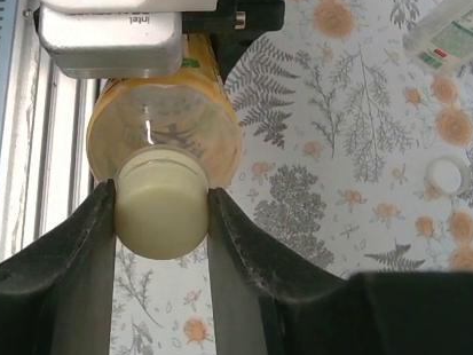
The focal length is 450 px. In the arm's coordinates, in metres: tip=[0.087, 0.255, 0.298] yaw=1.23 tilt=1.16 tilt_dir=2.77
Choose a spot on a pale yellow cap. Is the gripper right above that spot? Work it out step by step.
Pale yellow cap: at (162, 218)
Going straight down, the gripper lands at: (164, 195)
Gap right in the image ~ -0.001 m
Gap up in the image ~ -0.008 m
Image right, in the arm's axes = (cos(yaw), sin(yaw)) = (cos(1.23), sin(1.23)) = (0.334, 0.942)
Image up, in the arm's axes = (-sin(yaw), cos(yaw)) = (-0.942, 0.334)
Move = gap right * image right + gap up * image up = -0.001 * (0.334, 0.942) + (-0.008) * (-0.942, 0.334) = (0.007, -0.004) m
Goal = tip + move = (0.087, 0.255) + (0.007, -0.004) = (0.094, 0.251) m
Distance to move = sqrt(0.007**2 + (-0.004)**2) = 0.008 m
Lined up (within 0.02 m)? 0.008 < 0.02, so yes
